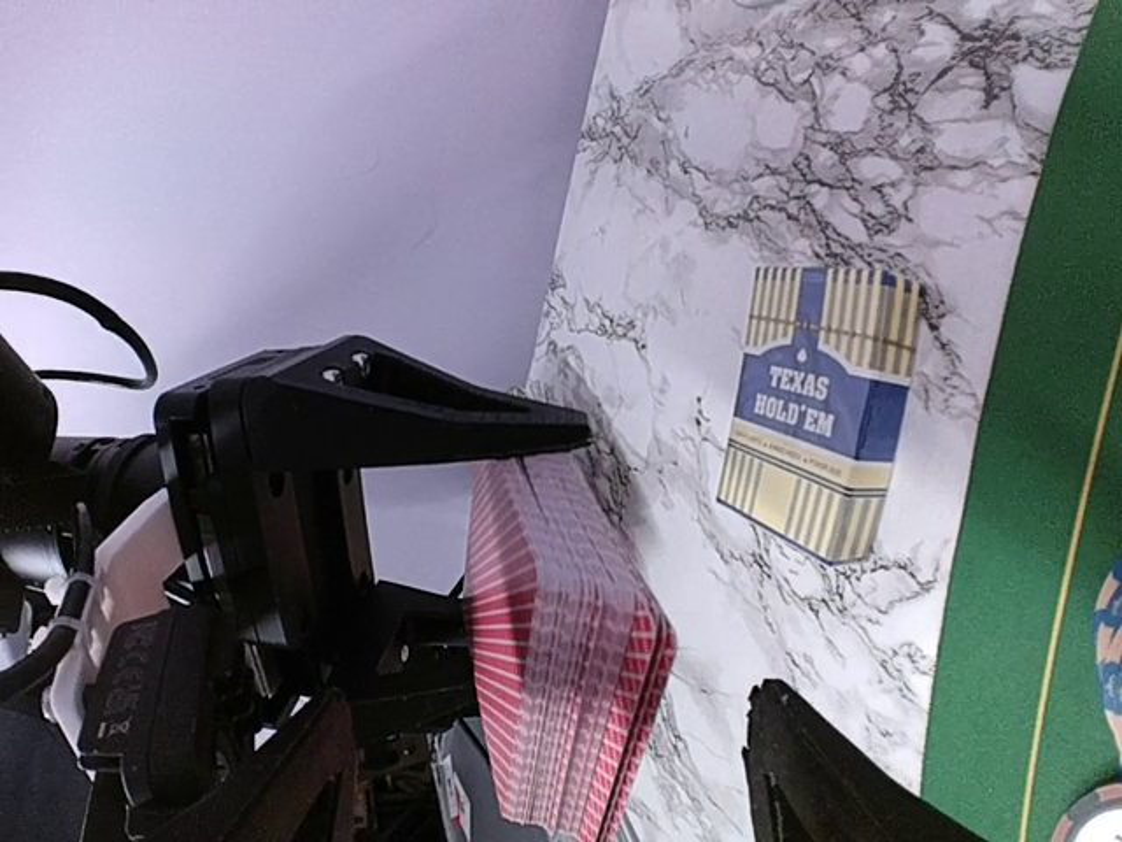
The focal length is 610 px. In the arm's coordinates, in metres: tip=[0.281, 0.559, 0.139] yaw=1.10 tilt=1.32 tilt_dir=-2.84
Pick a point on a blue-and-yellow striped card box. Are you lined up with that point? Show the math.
Blue-and-yellow striped card box: at (828, 367)
Where the gripper would land if lowered straight down: (553, 723)
Offset right in the image ≈ -0.022 m, ignoring height (the point only appears right of the landing spot because of the viewpoint)
Offset up in the image ≈ 0.087 m
Image right, in the arm's axes = (cos(yaw), sin(yaw)) = (cos(1.10), sin(1.10)) = (0.454, 0.891)
Image up, in the arm's axes = (-sin(yaw), cos(yaw)) = (-0.891, 0.454)
Move = offset right × image right + offset up × image up = -0.022 × (0.454, 0.891) + 0.087 × (-0.891, 0.454) = (-0.088, 0.020) m
New position = tip + move = (0.281, 0.559) + (-0.088, 0.020) = (0.193, 0.579) m
Distance to move = √((-0.088)² + 0.020²) = 0.090 m
Lined up (within 0.02 m)? 0.090 ≥ 0.02, so no
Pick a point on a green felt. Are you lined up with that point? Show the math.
Green felt: at (1065, 299)
Where the gripper would land if lowered straight down: (553, 723)
Offset right in the image ≈ 0.053 m
Offset up in the image ≈ 0.081 m
Image right, in the arm's axes = (cos(yaw), sin(yaw)) = (cos(1.10), sin(1.10)) = (0.454, 0.891)
Image up, in the arm's axes = (-sin(yaw), cos(yaw)) = (-0.891, 0.454)
Move = offset right × image right + offset up × image up = 0.053 × (0.454, 0.891) + 0.081 × (-0.891, 0.454) = (-0.048, 0.084) m
New position = tip + move = (0.281, 0.559) + (-0.048, 0.084) = (0.233, 0.643) m
Distance to move = √((-0.048)² + 0.084²) = 0.097 m
Lined up (within 0.02 m)? 0.097 ≥ 0.02, so no
